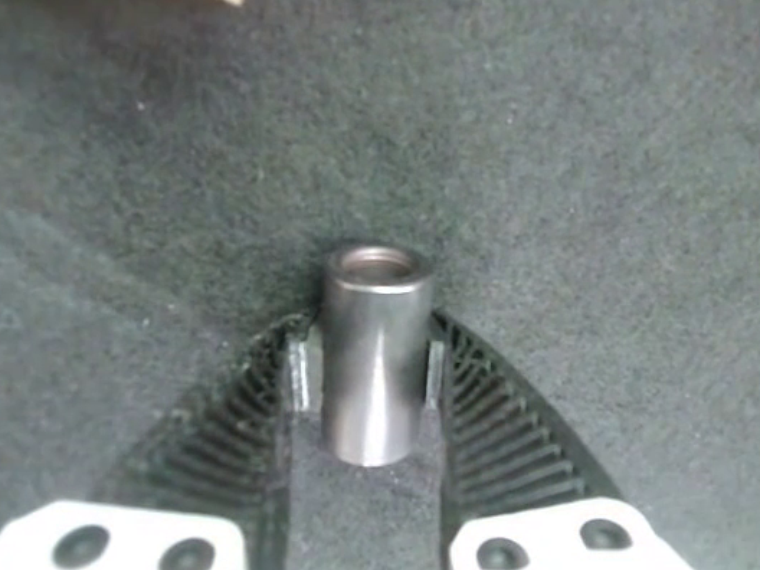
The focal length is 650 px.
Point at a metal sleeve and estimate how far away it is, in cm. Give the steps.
Position in the image: (379, 308)
Opposite edges: (363, 465), (381, 247)
Span in the image = sqrt((381 - 363)**2 + (465 - 247)**2) = 219 px
Physical span ~ 3.9 cm
Depth = focal length * physical span / span in the image = 650 * 3.9 / 219 = 11.6 cm
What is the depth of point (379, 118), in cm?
12.3
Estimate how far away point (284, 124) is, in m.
0.120
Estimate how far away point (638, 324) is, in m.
0.143
